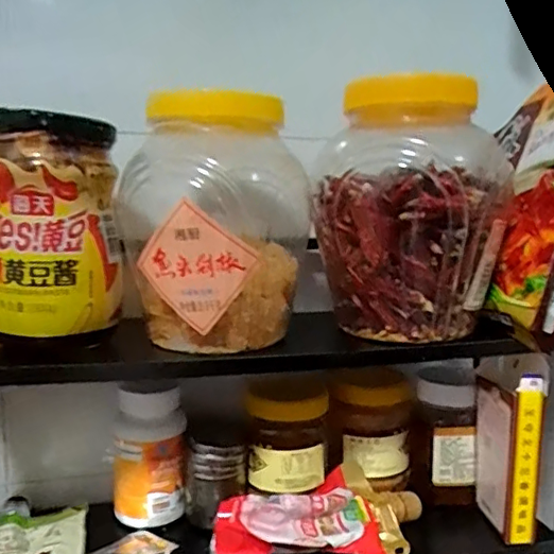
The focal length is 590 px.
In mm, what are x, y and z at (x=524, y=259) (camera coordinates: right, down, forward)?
(184, -13, 439)

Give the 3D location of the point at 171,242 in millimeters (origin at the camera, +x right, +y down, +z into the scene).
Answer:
(-67, -22, 378)

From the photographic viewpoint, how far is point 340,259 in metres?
0.437

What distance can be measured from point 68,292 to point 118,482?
7.43 inches

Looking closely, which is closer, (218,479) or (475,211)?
(475,211)

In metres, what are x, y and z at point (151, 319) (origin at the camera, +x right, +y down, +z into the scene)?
(-0.091, 0.031, 0.429)

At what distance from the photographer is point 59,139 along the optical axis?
38.3 centimetres

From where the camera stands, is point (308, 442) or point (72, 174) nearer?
point (72, 174)

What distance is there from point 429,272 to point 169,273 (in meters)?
0.178

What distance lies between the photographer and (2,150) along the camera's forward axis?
0.389 m

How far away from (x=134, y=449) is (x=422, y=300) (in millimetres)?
260

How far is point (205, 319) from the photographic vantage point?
1.272 ft

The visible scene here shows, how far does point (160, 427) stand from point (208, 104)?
0.858 feet

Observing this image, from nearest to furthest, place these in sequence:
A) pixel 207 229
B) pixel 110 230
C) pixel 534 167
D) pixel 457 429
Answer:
pixel 207 229, pixel 110 230, pixel 534 167, pixel 457 429

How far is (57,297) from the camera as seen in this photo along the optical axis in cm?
38.3

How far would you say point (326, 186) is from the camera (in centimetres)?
43.4

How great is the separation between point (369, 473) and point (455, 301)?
18.7cm

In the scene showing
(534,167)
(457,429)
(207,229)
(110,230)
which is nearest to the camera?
(207,229)

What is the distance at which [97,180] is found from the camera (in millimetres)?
402

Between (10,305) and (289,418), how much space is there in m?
0.235

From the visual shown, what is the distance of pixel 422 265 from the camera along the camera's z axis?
0.412 m

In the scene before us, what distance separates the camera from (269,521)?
43.6 centimetres
